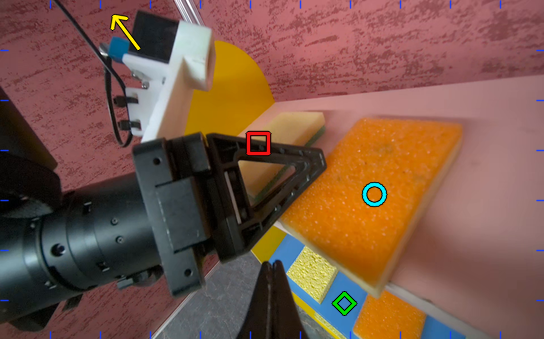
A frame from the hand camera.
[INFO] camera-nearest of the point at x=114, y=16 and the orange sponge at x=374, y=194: The orange sponge at x=374, y=194
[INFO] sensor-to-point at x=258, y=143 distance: 11.6 centimetres
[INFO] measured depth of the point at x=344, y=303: 31.6 centimetres
